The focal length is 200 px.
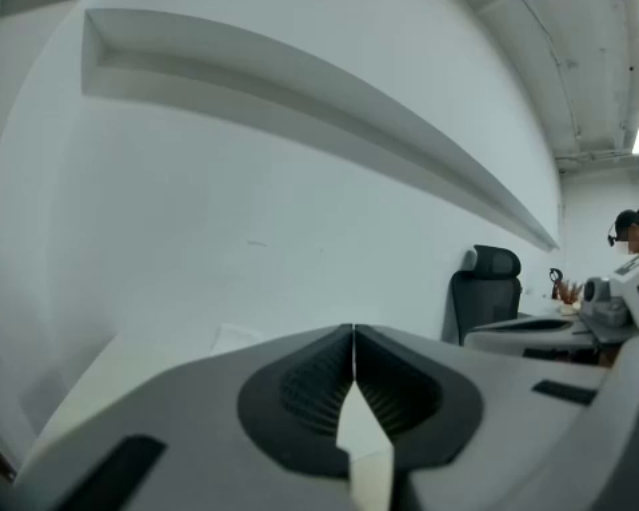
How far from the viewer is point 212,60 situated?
1.157ft

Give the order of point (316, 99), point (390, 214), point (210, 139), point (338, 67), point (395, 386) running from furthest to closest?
point (390, 214)
point (316, 99)
point (210, 139)
point (338, 67)
point (395, 386)

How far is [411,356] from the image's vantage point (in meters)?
0.067

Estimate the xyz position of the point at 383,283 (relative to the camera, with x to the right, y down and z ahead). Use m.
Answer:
(0.214, 0.099, 0.660)

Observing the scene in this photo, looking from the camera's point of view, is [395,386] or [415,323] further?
[415,323]

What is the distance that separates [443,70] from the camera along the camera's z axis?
0.463 m

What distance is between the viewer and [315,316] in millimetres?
584

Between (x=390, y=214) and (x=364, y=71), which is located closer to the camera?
(x=364, y=71)

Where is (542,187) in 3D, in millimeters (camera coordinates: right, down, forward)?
(2129, -595, 1148)

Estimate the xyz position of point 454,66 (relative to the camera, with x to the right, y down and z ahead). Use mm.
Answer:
(525, -776, 486)

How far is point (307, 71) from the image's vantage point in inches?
14.52

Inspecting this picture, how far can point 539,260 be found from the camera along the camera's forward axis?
165.7 centimetres

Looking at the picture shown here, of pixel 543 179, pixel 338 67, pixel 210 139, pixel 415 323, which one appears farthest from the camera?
pixel 543 179

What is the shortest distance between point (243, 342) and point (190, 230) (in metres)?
0.304

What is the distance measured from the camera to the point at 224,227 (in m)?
0.466

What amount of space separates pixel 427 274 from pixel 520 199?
2.926ft

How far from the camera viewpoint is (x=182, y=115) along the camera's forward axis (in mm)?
379

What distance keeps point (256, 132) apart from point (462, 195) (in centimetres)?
92.0

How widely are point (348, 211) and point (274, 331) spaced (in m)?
0.397

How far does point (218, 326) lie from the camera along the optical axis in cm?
49.0

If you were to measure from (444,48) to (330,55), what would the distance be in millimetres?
629

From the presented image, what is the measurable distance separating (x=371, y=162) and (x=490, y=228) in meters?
0.948

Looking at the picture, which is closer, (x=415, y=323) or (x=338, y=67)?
(x=338, y=67)
